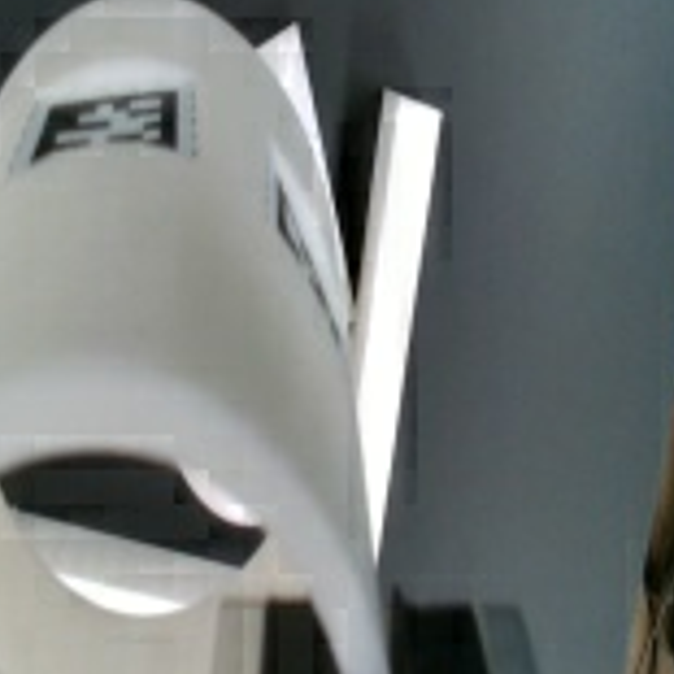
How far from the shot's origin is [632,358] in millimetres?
376

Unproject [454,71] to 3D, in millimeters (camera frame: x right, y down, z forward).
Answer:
(58, -74, 337)

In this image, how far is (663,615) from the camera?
4.436ft

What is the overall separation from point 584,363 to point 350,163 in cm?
14.2

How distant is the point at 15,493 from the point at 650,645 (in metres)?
1.310

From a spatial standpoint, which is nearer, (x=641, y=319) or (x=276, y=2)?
(x=276, y=2)

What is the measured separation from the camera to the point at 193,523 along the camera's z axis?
1.144 ft

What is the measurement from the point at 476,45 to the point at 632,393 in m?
0.141

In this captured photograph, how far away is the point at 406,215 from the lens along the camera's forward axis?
31.0 centimetres

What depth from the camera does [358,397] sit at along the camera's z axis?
32.1 cm

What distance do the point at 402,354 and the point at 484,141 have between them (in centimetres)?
7.8

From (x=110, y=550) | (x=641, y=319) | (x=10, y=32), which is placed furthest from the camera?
(x=641, y=319)

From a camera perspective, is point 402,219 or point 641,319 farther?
point 641,319

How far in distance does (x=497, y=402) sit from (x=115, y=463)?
0.647 feet

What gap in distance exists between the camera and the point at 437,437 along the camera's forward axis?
363 millimetres

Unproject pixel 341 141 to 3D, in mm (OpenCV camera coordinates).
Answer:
(2, -54, 332)

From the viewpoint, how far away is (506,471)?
0.373 m

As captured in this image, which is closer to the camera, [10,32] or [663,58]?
[10,32]

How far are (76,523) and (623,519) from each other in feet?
0.959

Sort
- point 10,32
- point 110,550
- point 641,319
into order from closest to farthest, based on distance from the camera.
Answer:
point 10,32 < point 110,550 < point 641,319

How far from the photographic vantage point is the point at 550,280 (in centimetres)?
36.1

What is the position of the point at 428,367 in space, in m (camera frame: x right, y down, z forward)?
(0.047, 0.009, 0.357)

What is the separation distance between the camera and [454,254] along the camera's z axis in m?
0.350
